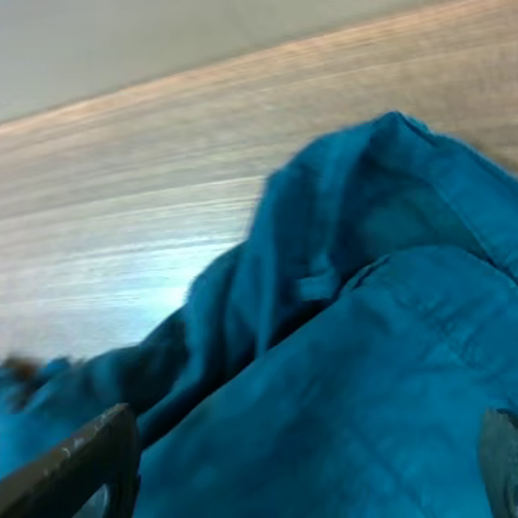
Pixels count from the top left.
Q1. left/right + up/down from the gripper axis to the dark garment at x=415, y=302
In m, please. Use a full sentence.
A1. The sideways and vertical offset from the gripper's axis to the dark garment at x=415, y=302 is 0.045 metres right and 0.042 metres down.

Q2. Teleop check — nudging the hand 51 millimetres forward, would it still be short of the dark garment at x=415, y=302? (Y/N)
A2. Y

